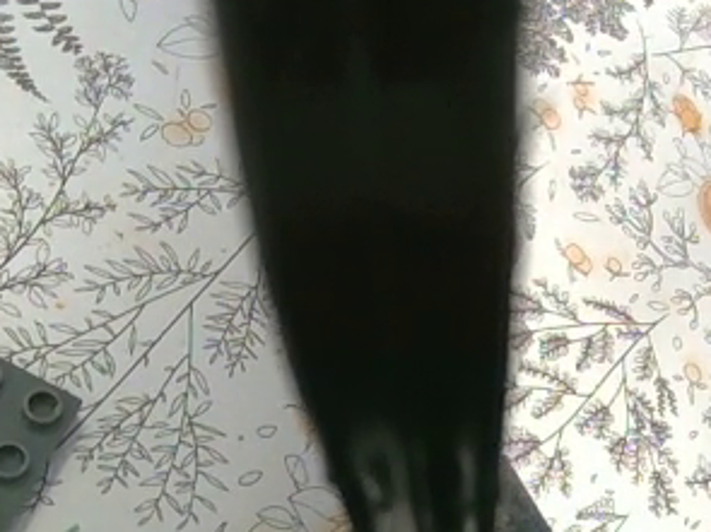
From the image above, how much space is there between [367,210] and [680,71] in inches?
17.93

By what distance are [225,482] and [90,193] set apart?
0.311 ft

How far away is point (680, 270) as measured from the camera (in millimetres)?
399

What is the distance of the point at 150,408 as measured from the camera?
10.63 inches

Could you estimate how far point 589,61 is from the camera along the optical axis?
436 mm

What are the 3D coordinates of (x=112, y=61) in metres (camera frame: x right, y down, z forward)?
(-0.076, -0.064, 0.319)

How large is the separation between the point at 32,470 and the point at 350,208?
21.1cm

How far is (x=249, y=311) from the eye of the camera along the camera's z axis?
0.298 meters

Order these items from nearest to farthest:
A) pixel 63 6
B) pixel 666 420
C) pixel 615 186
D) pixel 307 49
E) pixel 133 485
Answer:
pixel 307 49 → pixel 133 485 → pixel 63 6 → pixel 666 420 → pixel 615 186

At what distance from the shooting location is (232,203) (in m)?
0.314

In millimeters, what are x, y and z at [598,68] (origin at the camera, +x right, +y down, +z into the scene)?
(113, -91, 437)

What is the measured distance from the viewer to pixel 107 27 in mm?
324

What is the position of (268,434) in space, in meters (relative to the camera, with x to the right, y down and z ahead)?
(-0.025, 0.050, 0.282)

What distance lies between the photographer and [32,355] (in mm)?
263

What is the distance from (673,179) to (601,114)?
45 millimetres

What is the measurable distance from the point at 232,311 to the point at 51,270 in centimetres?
5.2

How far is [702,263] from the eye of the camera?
16.10 inches

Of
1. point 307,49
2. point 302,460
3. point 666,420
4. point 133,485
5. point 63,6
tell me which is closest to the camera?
point 307,49

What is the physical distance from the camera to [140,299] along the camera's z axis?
0.933ft

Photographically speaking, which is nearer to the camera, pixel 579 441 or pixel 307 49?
pixel 307 49

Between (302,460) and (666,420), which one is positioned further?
(666,420)

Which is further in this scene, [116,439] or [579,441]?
[579,441]

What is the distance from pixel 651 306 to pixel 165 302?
0.201 m
